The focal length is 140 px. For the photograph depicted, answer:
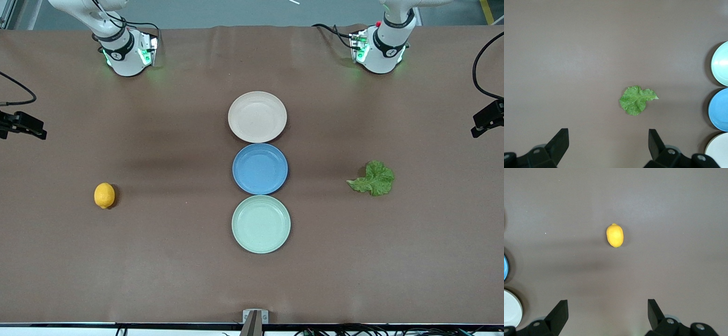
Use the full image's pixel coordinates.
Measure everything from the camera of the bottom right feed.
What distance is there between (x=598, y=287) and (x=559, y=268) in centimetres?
18.6

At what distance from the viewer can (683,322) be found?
2.065 ft

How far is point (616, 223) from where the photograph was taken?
536 millimetres

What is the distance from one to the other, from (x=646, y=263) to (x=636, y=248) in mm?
80

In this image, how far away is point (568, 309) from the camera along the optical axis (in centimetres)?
62.1

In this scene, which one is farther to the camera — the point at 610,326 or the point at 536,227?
the point at 610,326

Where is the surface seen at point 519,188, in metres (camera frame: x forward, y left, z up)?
(0.510, 0.370, 0.245)

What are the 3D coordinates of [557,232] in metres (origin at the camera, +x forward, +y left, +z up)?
(0.545, 0.238, 0.082)

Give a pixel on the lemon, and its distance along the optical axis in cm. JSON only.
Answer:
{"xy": [615, 235], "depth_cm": 49.2}

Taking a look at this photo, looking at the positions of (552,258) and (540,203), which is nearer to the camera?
(540,203)

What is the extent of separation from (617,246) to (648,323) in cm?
40.0

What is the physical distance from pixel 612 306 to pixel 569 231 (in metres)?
0.37

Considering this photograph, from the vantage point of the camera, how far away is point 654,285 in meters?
0.59

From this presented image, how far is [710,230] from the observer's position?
536mm

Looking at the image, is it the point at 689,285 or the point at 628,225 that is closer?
the point at 628,225

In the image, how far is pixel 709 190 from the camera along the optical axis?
1.648ft

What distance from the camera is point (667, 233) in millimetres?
540

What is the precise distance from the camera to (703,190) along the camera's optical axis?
503 millimetres
